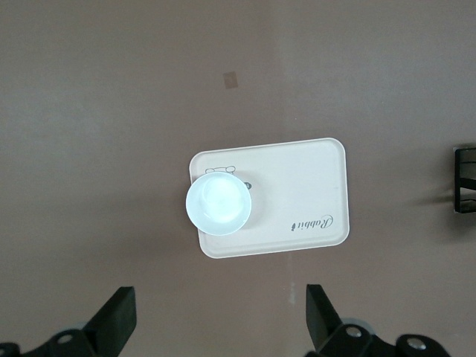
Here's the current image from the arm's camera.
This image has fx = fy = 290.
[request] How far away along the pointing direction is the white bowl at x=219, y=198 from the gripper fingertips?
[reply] 400mm
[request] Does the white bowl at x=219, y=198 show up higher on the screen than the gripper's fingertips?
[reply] yep
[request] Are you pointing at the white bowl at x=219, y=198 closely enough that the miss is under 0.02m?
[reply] nope
